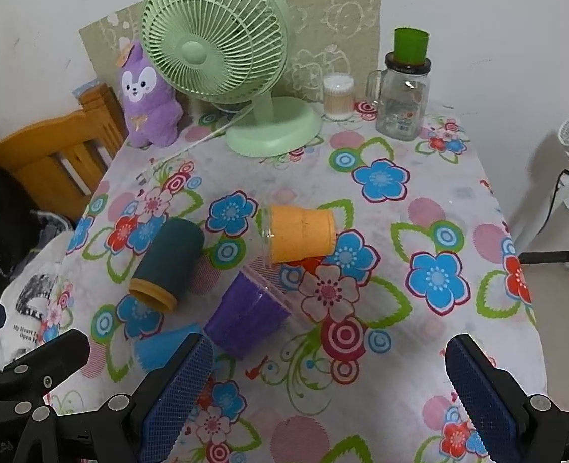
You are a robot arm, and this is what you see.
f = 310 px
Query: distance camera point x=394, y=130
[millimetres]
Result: 471 mm
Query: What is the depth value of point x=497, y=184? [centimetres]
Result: 70.0 cm
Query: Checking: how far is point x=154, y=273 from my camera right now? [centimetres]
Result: 33.0 cm
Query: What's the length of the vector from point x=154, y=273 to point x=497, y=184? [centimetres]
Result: 84.0 cm
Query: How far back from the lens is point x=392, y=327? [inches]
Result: 12.0 in
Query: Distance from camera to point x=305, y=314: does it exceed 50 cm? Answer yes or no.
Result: no
